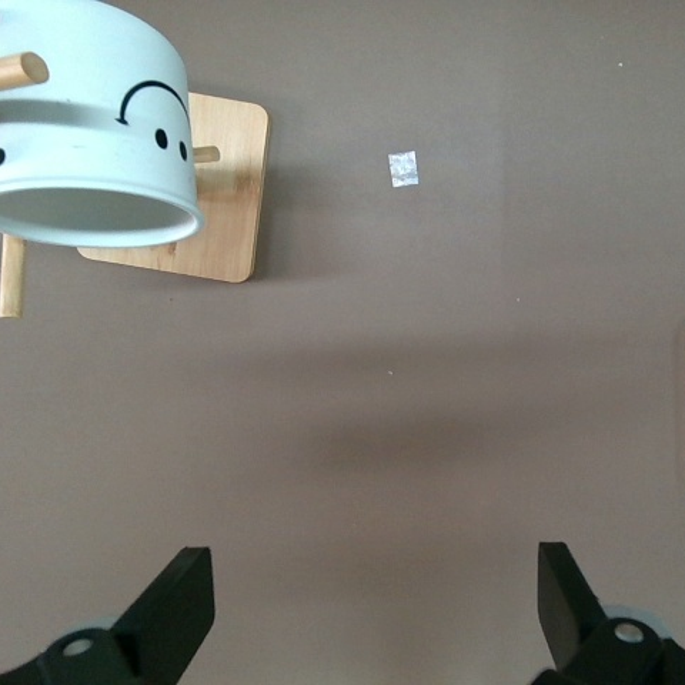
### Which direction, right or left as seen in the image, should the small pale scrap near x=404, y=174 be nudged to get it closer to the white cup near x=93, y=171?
left

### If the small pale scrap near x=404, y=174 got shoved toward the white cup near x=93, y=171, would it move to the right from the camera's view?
no

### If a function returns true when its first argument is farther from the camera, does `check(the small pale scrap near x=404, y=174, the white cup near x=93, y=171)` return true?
yes

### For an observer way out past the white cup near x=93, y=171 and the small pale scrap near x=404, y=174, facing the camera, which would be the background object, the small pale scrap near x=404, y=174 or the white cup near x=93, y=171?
the white cup

